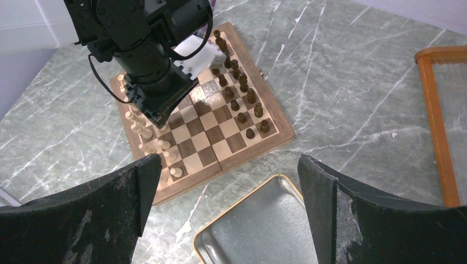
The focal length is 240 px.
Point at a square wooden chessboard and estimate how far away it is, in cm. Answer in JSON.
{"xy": [211, 147], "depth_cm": 43.7}
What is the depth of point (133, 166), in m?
0.117
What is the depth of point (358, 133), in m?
0.436
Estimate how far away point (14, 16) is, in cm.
16.9
